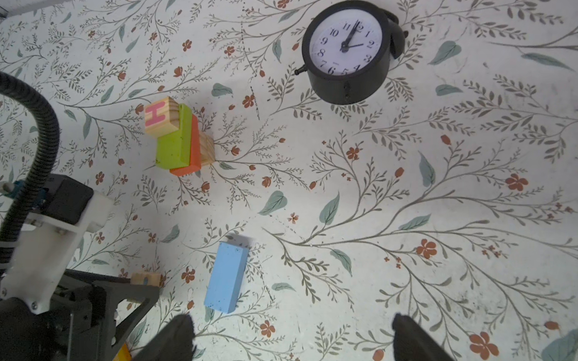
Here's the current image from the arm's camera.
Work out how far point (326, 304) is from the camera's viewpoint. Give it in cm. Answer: 23.8
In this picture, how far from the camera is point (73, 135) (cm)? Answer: 40.3
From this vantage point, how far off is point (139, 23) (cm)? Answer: 41.9
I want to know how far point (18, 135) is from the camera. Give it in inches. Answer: 17.6
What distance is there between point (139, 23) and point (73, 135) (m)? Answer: 0.194
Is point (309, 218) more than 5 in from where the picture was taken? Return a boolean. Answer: true
